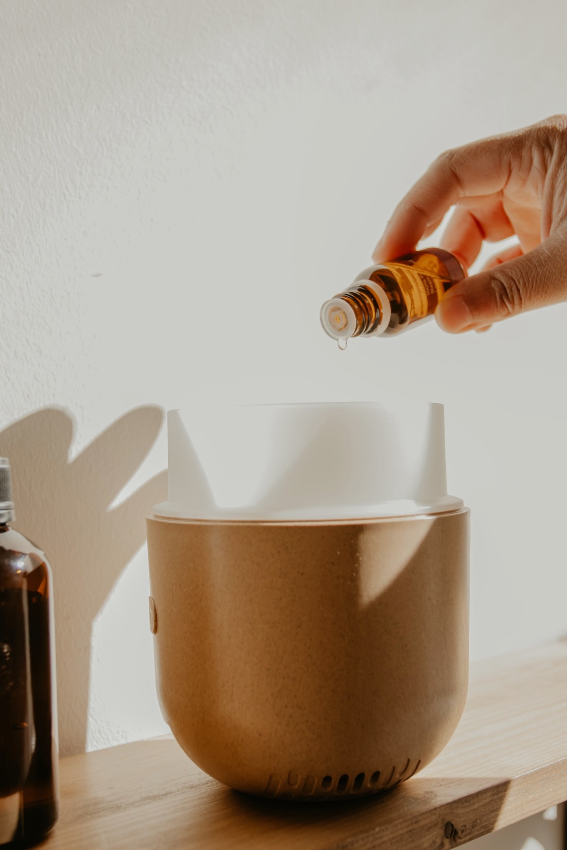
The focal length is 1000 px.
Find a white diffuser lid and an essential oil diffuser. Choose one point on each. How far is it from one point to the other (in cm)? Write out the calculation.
White diffuser lid: pixel (307, 461), depth ≈ 37.4 cm
Essential oil diffuser: pixel (311, 595), depth ≈ 36.3 cm
Offset across the image ≈ 4.8 cm
Depth offset = 37.4 − 36.3 = 1.1 cm
Total distance = √(offset across the image² + depth offset²) = √(4.8² + 1.1²) = 4.9 cm
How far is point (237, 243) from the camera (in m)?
0.506
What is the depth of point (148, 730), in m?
0.474
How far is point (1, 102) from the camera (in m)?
0.437
